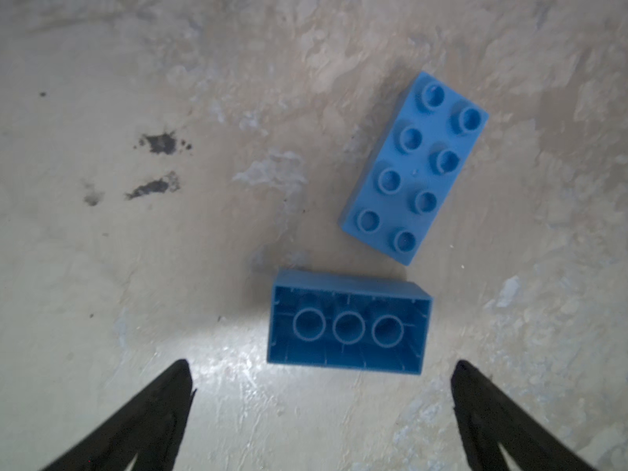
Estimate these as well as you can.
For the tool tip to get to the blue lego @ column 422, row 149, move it 1.6 in right, 2.7 in up and 1.7 in forward.
